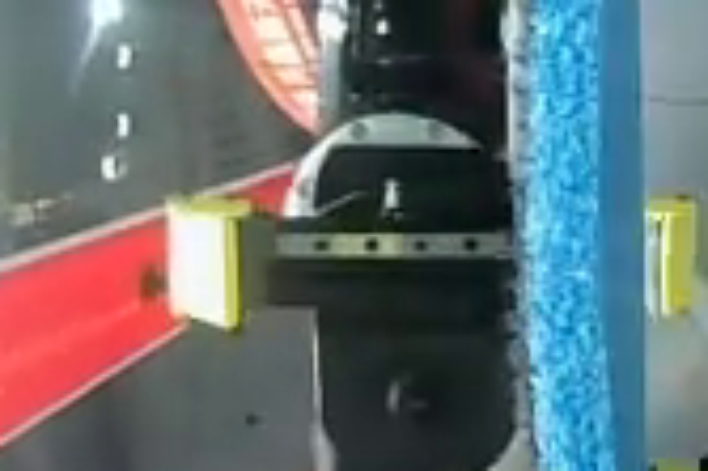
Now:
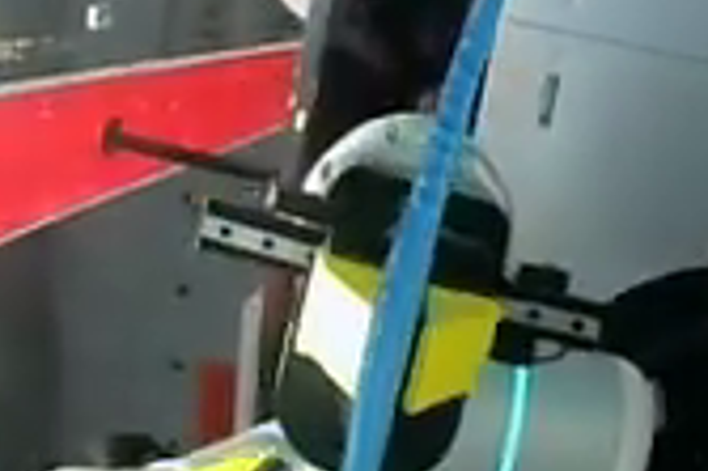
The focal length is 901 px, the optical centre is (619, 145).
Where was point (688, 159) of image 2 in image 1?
out of view
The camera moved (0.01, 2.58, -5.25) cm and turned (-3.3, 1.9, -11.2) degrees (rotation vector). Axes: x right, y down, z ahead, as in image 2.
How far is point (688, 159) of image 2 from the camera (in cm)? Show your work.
In image 1: out of view, so can't triangulate
Estimated depth ≈ 274.2 cm
